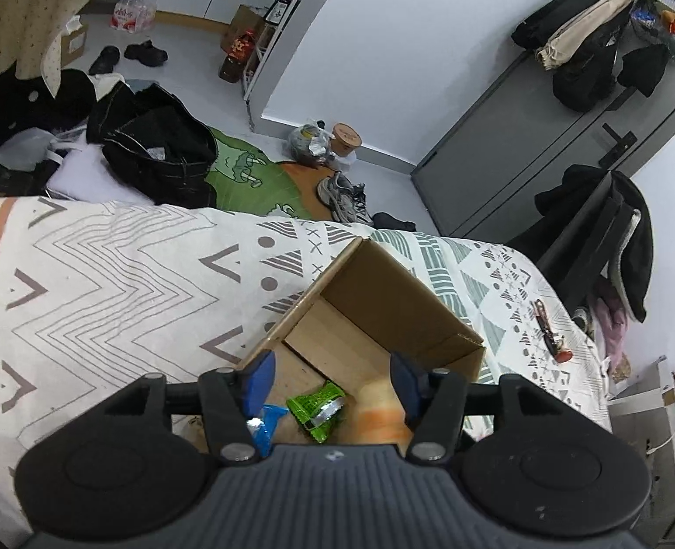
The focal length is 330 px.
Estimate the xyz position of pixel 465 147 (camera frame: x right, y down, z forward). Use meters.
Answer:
(0.632, -0.628, 1.431)

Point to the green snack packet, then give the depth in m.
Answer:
(317, 409), 0.238 m

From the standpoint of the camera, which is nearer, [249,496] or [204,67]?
[249,496]

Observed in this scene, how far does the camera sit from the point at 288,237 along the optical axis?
0.351 m

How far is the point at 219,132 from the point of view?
109.8 cm

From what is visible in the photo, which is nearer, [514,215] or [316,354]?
[316,354]

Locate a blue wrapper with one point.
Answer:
(263,429)

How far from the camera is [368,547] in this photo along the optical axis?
1.43 inches

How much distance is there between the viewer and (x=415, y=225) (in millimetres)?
1367

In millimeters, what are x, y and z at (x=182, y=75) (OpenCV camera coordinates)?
(-720, -934, 1182)

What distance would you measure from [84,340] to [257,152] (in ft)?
3.519

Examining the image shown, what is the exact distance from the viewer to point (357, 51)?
100.8cm

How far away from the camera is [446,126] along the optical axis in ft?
4.759

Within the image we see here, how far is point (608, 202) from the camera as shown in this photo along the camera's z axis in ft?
1.947

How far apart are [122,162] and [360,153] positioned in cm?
111.2

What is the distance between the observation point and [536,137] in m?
1.110

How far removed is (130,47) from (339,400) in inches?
67.66

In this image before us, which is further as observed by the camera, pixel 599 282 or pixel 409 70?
pixel 409 70

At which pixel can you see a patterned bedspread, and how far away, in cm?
(119, 284), 22.6 cm

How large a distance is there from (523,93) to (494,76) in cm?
16.8
